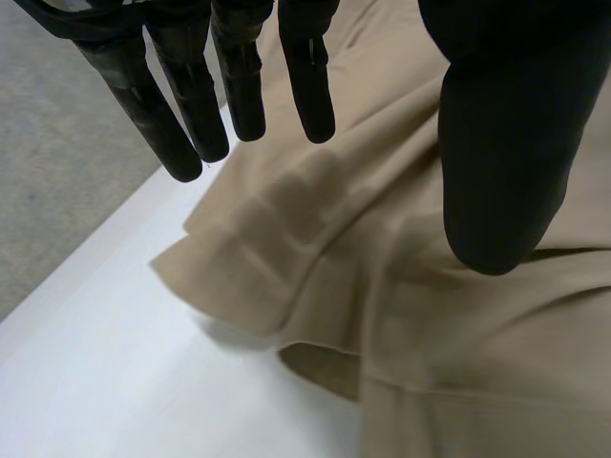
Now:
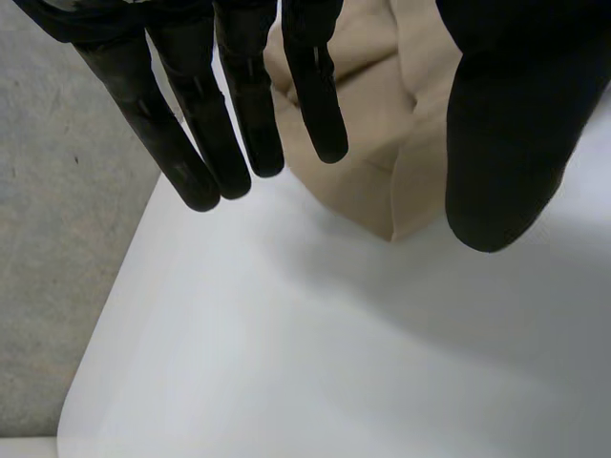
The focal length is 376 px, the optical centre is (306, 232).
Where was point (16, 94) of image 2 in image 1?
[4, 138]
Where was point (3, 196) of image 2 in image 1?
out of view
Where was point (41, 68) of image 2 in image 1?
[34, 125]
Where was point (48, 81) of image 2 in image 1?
[34, 135]
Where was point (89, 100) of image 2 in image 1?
[62, 156]
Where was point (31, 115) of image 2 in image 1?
[9, 155]
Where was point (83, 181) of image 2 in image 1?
[30, 215]
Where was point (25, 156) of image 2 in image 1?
out of view
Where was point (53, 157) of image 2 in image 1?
[12, 190]
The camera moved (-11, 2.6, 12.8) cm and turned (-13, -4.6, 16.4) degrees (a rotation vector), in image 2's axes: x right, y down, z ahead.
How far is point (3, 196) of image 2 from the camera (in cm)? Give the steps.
Same point in image 1: out of view, so can't triangulate
Depth ≈ 47.6 cm
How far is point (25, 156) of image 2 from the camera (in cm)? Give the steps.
Same point in image 1: out of view, so can't triangulate
Depth ≈ 48.4 cm
